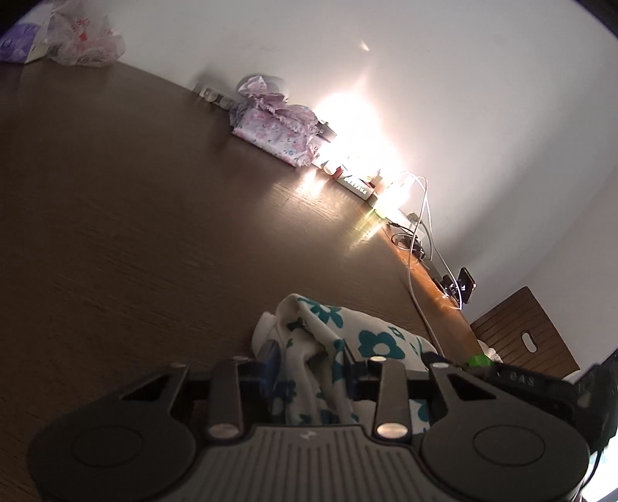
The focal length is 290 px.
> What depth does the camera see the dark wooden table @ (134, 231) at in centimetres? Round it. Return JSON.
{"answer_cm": 19}
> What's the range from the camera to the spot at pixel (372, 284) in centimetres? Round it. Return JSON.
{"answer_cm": 39}
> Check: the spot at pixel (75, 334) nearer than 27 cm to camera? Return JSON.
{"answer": true}
